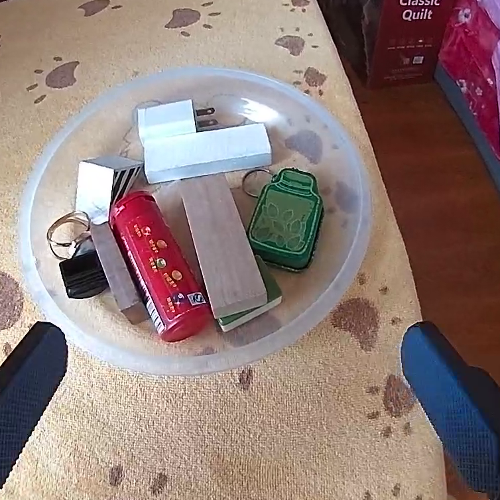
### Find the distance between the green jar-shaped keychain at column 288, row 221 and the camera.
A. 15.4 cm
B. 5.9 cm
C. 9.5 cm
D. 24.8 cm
D.

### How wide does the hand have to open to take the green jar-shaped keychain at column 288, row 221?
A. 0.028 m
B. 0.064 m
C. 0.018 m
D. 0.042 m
D.

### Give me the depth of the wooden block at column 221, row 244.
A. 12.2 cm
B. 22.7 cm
B.

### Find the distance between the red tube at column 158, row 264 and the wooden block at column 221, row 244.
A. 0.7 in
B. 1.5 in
B.

